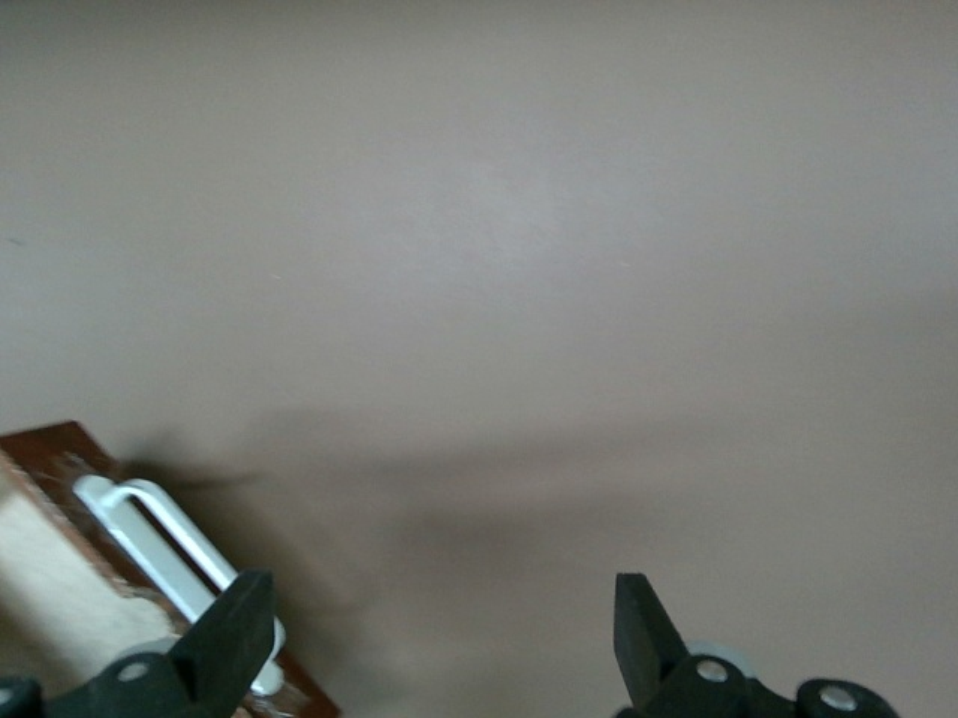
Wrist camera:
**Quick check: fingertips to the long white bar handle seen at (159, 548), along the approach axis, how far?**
about 224 millimetres

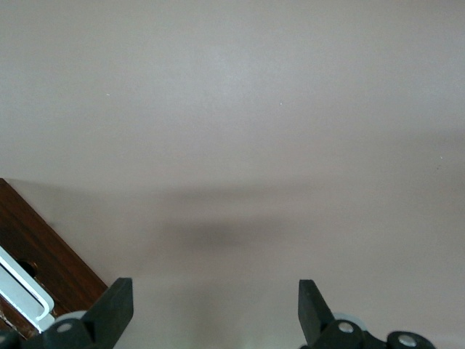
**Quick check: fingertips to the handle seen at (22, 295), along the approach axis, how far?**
about 248 millimetres

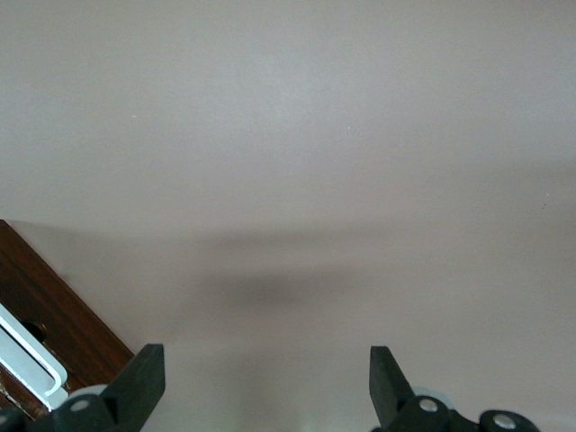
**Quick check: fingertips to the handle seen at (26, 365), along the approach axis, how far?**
about 240 millimetres

